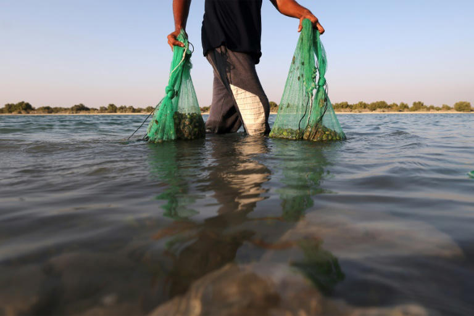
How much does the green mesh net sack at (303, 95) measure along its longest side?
approx. 2.3 feet
